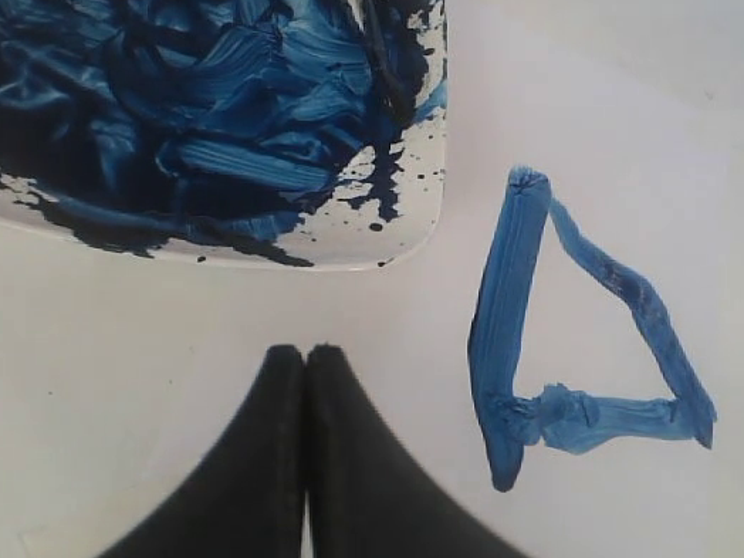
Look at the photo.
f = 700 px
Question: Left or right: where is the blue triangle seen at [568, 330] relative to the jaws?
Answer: right

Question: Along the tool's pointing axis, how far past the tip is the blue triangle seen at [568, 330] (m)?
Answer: 0.162

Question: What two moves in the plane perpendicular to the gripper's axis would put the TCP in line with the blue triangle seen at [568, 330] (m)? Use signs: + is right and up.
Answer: [0.114, -0.081]

